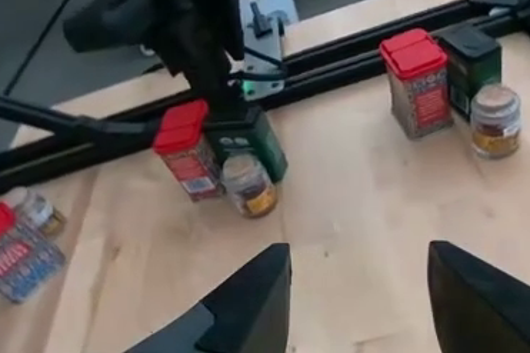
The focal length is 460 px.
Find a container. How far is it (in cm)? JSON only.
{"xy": [413, 55], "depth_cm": 41.5}
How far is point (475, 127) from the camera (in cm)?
40.7
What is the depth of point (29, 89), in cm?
288.3
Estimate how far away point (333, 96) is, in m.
0.543
